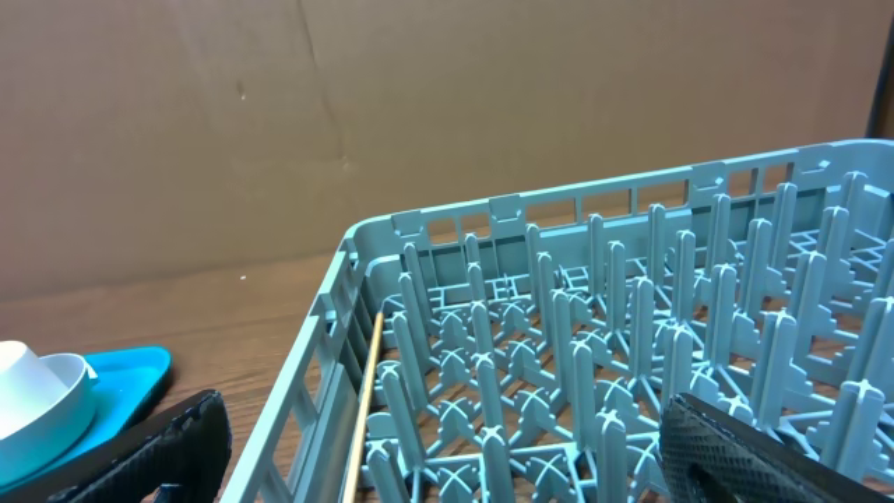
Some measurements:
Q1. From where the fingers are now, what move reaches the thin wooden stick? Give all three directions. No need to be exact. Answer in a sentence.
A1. The fingertips need to go 6 cm left, 17 cm down and 15 cm forward.

